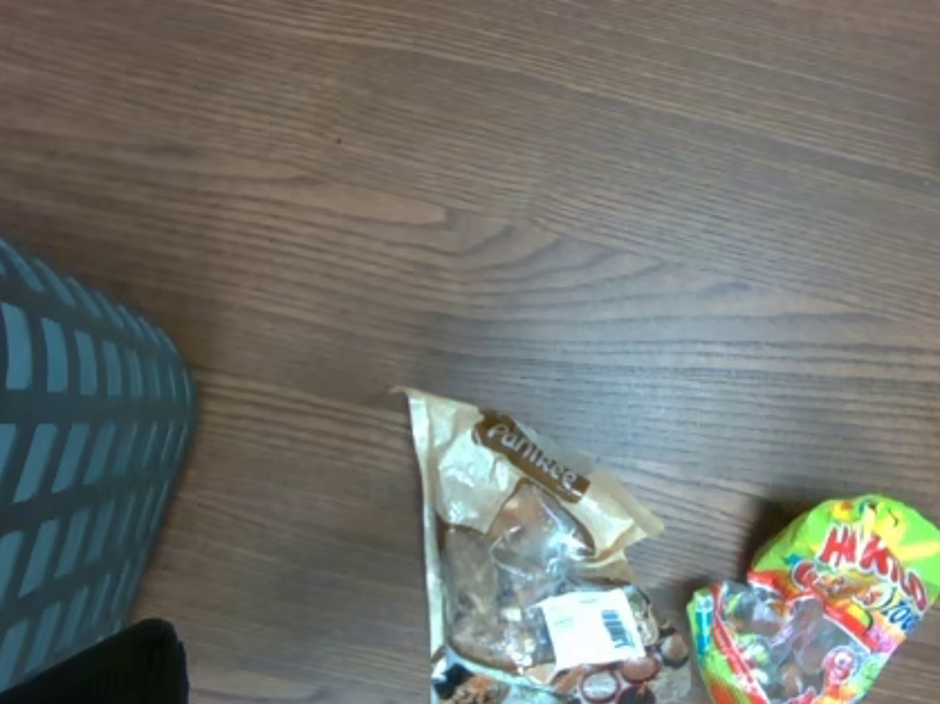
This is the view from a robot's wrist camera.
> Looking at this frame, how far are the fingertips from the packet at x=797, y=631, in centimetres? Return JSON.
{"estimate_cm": 34.5}
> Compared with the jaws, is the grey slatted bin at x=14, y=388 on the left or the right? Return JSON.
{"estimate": "left"}
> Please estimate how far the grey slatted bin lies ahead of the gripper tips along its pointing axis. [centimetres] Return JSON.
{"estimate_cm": 12.0}
